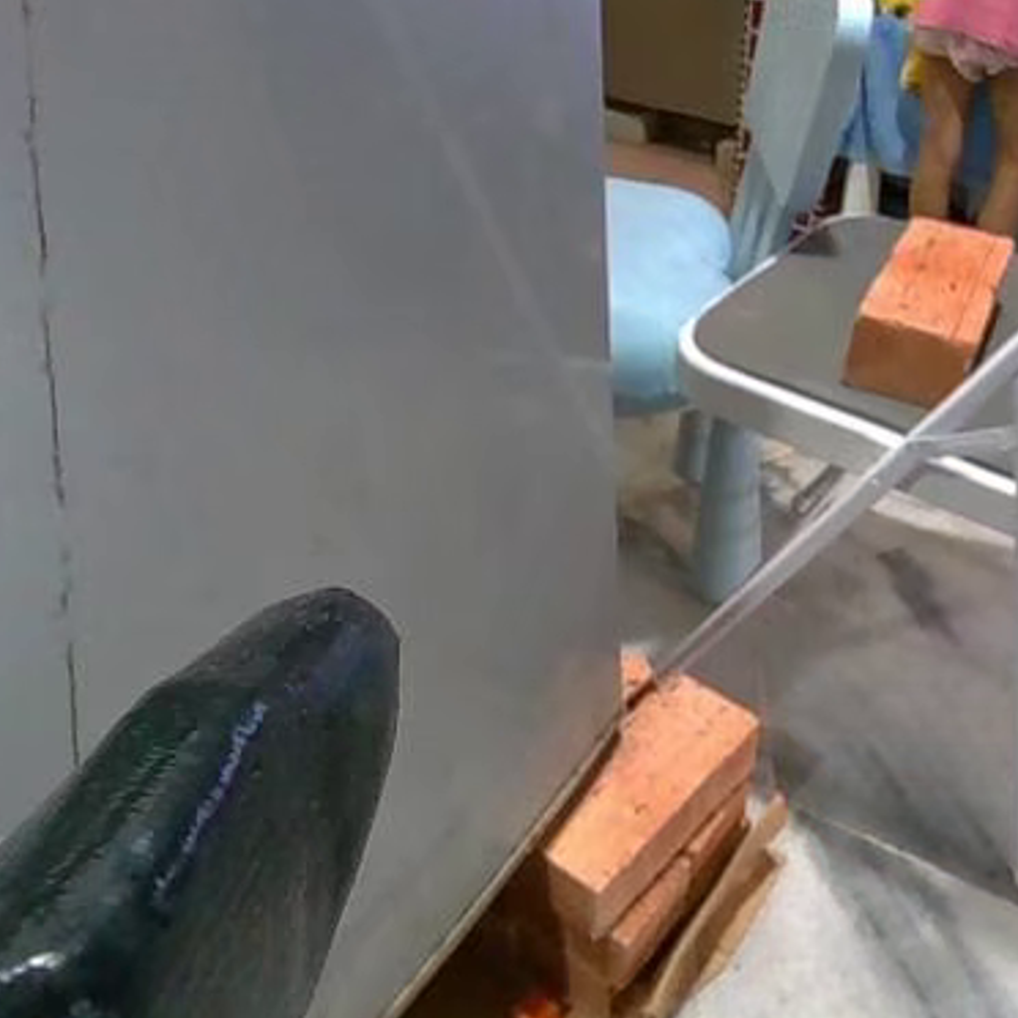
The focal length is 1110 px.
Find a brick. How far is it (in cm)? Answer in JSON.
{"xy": [929, 307], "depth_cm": 85.7}
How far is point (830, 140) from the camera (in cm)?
96.3
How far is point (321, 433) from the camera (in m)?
0.456
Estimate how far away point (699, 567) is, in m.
1.249
